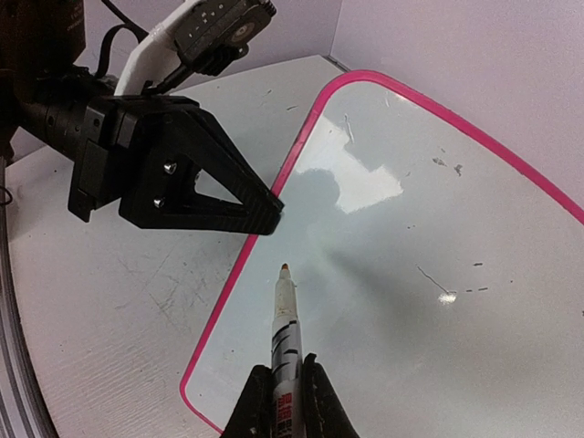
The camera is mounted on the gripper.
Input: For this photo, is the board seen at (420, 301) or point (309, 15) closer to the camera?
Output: That's the board seen at (420, 301).
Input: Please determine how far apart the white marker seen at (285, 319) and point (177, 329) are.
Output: About 25.1 cm apart.
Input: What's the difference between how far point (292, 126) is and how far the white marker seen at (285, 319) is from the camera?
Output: I'd say 40.6 cm.
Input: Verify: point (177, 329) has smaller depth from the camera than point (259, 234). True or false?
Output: false
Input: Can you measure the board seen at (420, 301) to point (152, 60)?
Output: 18.5 cm or so.
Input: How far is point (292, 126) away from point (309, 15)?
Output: It comes to 31.3 cm.
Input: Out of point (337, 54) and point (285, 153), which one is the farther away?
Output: Point (337, 54) lies farther out.
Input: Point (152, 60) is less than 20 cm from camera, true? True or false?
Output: true
